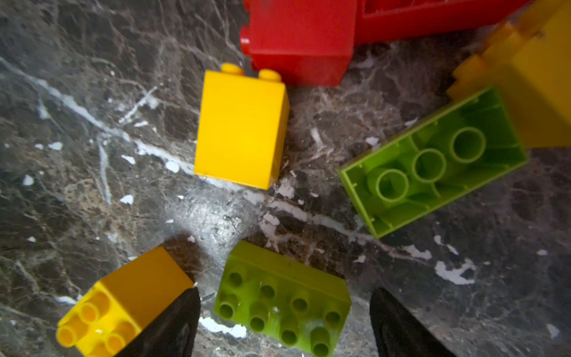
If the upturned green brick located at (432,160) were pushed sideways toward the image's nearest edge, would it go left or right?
right
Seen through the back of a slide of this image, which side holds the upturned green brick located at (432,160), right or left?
left
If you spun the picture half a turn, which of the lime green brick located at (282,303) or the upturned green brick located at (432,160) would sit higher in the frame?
the lime green brick
